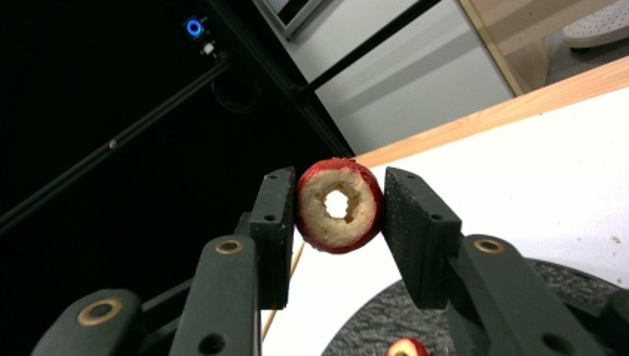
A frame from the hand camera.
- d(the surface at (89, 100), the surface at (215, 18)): 609 millimetres
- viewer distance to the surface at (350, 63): 1273 millimetres
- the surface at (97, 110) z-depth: 1153 millimetres
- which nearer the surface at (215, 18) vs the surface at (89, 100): The surface at (89, 100)
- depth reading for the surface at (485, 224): 254 millimetres
